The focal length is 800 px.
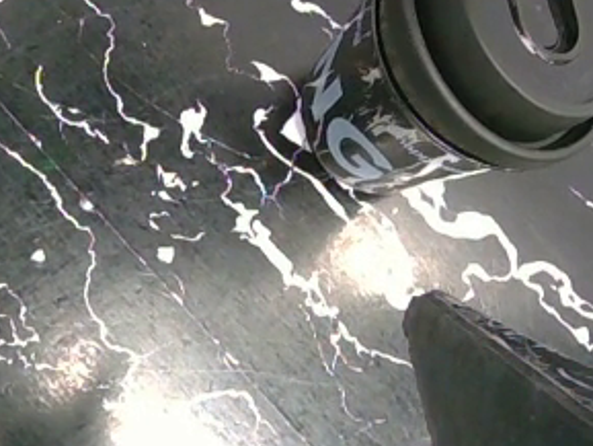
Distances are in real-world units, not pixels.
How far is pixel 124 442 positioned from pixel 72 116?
4.94 inches

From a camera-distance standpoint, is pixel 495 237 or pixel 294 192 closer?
pixel 294 192

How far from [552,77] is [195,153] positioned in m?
0.14

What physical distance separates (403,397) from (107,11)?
0.20 m

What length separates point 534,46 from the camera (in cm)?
24.4

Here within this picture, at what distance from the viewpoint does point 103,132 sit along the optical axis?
30.8 centimetres

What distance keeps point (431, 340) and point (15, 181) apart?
7.78 inches

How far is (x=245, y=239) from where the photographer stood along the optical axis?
1.058 feet

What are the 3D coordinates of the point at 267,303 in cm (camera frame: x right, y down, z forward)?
(-1.2, 3.2, 32.1)

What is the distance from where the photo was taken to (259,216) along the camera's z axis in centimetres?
32.7

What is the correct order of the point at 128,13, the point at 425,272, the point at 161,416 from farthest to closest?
1. the point at 425,272
2. the point at 128,13
3. the point at 161,416

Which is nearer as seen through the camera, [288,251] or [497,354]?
[497,354]

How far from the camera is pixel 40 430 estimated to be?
0.909 ft

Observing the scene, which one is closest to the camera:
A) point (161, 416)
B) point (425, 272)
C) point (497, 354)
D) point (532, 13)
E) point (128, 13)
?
point (497, 354)

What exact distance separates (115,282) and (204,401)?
0.184 ft

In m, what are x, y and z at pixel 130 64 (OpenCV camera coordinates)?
(-0.068, -0.064, 0.318)

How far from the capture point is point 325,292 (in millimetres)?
331

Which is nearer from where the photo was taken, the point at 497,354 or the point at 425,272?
the point at 497,354

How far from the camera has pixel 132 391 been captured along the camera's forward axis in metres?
0.29

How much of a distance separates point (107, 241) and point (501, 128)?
0.15m

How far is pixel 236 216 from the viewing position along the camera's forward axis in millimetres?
323

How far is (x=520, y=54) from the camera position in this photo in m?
0.24

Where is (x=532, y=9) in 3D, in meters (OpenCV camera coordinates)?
(0.069, -0.064, 0.247)
